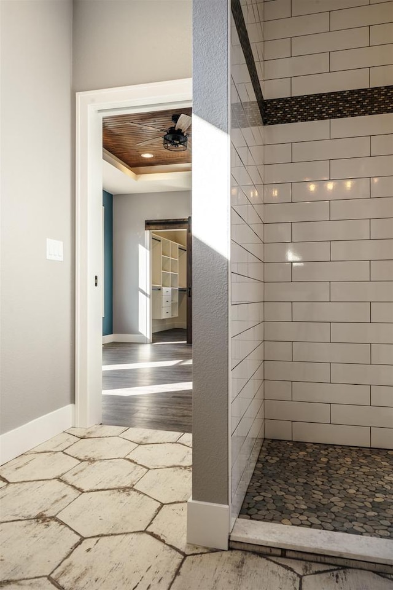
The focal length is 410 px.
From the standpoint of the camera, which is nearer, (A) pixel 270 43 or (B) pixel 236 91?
(B) pixel 236 91

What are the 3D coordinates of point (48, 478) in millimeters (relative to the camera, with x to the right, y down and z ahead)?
(-678, 842, 1903)

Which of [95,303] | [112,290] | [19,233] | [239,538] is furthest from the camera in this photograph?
[112,290]

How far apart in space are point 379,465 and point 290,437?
1.62 feet

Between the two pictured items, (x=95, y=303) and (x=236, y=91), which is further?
(x=95, y=303)

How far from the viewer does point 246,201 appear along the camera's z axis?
5.78ft

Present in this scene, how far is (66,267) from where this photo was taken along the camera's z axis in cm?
258

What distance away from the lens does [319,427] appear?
2316mm

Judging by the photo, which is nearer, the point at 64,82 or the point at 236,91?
the point at 236,91

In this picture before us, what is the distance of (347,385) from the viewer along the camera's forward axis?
89.7 inches

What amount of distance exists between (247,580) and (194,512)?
27 centimetres

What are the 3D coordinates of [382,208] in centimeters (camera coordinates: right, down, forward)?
(100, -47, 223)

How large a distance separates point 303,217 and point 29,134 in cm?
157

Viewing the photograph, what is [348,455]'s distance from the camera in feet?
7.01

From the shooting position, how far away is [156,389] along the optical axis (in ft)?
11.9

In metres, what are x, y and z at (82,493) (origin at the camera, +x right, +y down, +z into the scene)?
(-0.48, 0.84, 1.76)

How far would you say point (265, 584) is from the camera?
3.93ft

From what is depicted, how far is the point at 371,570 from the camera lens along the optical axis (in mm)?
1271

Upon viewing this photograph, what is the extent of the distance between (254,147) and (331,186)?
1.84ft

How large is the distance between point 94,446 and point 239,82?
6.35 ft

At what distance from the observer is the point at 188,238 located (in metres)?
6.57

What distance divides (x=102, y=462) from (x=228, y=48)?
189 centimetres

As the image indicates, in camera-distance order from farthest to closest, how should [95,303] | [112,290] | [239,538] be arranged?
[112,290], [95,303], [239,538]
